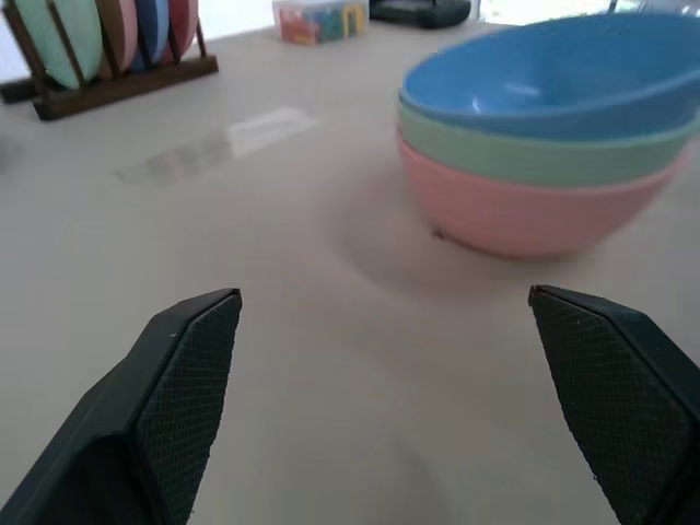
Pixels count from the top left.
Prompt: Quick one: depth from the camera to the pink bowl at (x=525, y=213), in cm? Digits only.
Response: 18.2

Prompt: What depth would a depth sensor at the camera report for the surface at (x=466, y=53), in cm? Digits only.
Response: 25.1

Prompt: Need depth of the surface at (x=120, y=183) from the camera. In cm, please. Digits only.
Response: 32.5

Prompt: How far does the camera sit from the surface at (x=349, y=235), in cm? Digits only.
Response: 24.9

